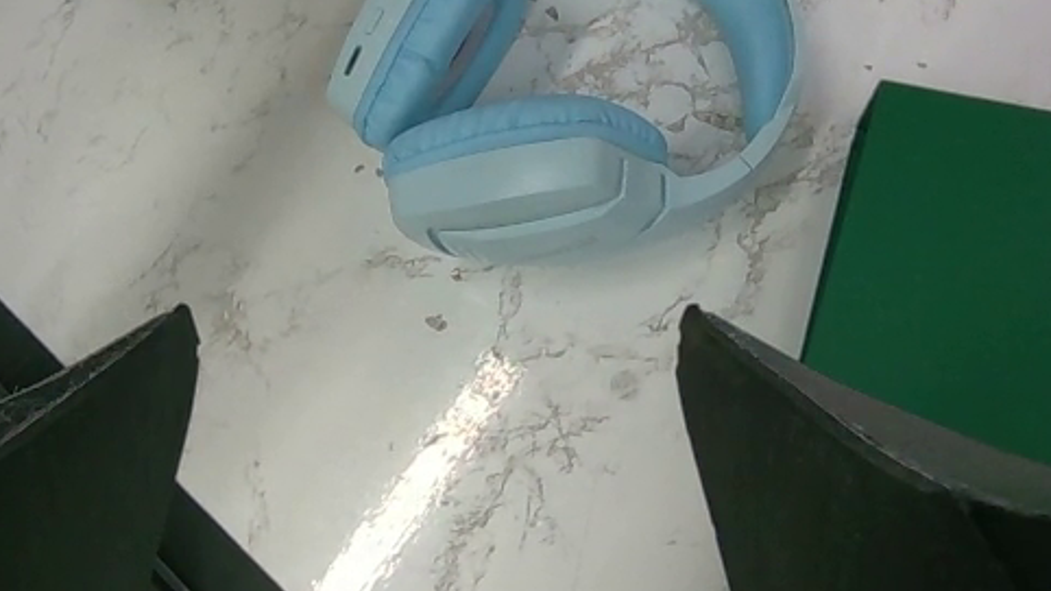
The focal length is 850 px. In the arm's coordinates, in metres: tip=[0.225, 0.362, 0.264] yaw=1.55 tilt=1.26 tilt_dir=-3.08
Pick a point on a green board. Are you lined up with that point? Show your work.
Green board: at (984, 269)
Going straight down, the gripper lands at: (585, 467)
Error right in the picture: about 0.152 m
Error up in the picture: about 0.057 m
Picture right, in the arm's axes = (cos(yaw), sin(yaw)) = (cos(1.55), sin(1.55)) = (0.021, 1.000)
Picture up, in the arm's axes = (-sin(yaw), cos(yaw)) = (-1.000, 0.021)
Move = error right * picture right + error up * picture up = 0.152 * (0.021, 1.000) + 0.057 * (-1.000, 0.021) = (-0.054, 0.153) m
Target = tip + move = (0.225, 0.362) + (-0.054, 0.153) = (0.171, 0.515) m
Distance to move = sqrt((-0.054)^2 + 0.153^2) = 0.162 m
Lined up (within 0.02 m)? 0.162 >= 0.02, so no
